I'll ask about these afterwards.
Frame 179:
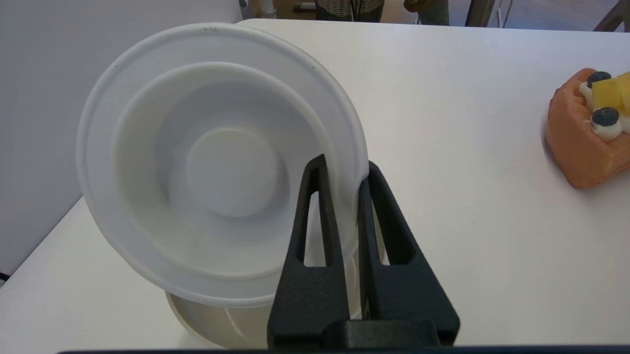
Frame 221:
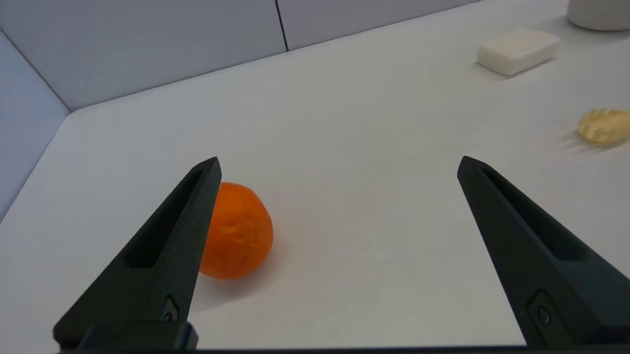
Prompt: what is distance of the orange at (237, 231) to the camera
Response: 23.1 centimetres

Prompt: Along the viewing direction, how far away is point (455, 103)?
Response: 39.5 centimetres

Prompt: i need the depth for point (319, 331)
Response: 23.4 centimetres

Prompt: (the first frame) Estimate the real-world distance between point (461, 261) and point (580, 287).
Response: 7.1 centimetres

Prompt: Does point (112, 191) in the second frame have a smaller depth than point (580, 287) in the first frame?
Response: no

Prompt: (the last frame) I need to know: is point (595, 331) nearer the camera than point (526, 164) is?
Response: yes

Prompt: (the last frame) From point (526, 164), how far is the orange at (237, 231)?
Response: 27.9 centimetres

